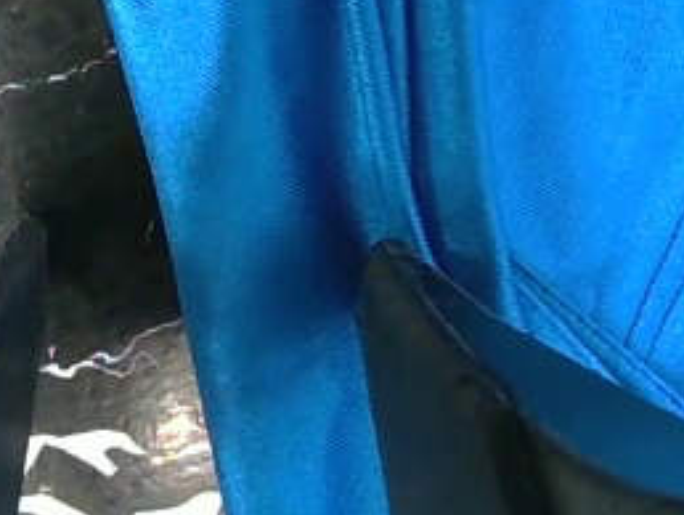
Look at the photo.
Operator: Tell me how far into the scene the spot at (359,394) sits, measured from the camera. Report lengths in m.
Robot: ~0.160 m
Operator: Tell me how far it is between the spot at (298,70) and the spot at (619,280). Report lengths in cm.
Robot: ~6.1 cm
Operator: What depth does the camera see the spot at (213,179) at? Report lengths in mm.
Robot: ~142 mm
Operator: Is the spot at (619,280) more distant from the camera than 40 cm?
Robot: nope
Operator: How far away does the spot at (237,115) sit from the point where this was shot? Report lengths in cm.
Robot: ~13.9 cm
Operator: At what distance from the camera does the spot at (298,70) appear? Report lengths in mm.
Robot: ~139 mm
